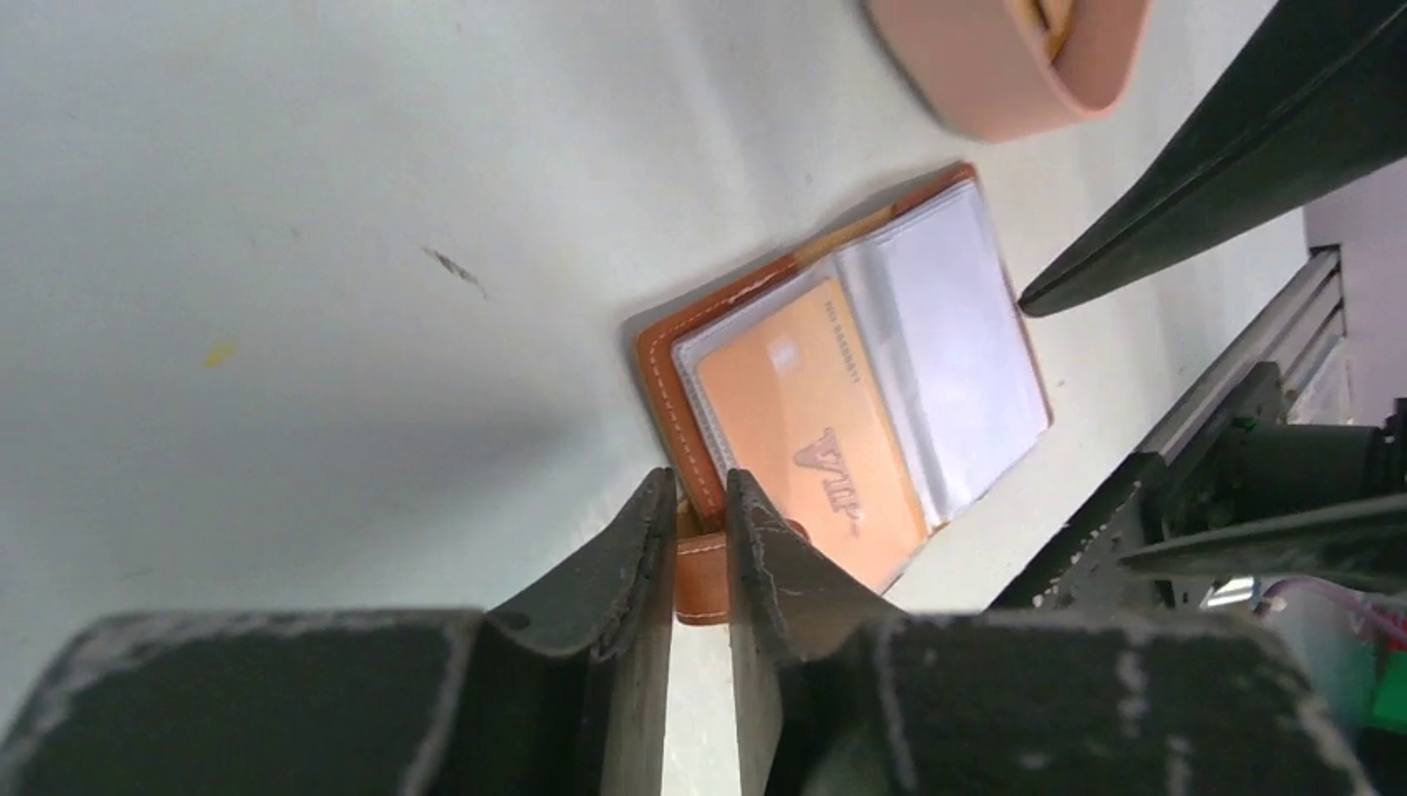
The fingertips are 2.3 cm off the table.
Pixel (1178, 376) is 0.0 cm above the table.
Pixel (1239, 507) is 1.8 cm above the table.
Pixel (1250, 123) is 10.5 cm above the table.
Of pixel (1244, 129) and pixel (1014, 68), pixel (1244, 129) is higher.
